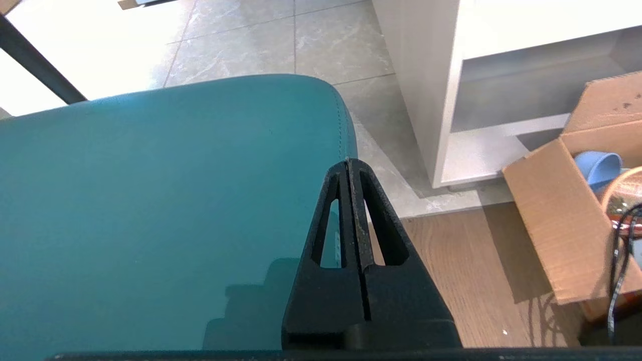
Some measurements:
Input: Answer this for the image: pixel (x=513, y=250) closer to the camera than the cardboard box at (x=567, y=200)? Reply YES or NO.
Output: NO
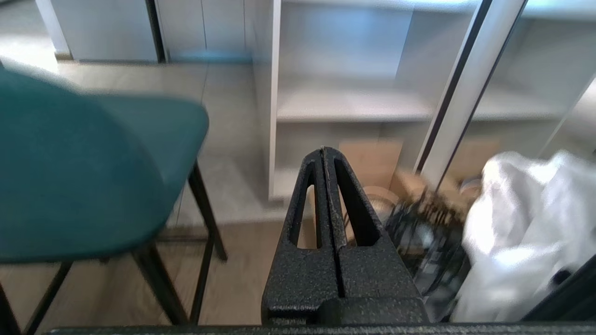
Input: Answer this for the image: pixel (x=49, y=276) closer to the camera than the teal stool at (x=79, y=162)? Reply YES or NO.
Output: NO
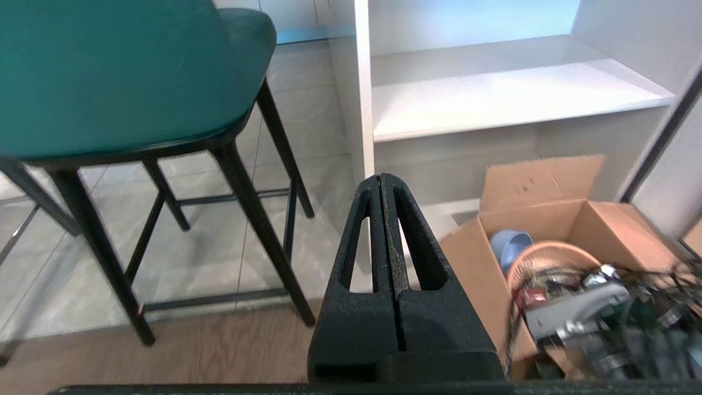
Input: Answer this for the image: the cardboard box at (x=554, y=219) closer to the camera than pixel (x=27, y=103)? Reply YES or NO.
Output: NO
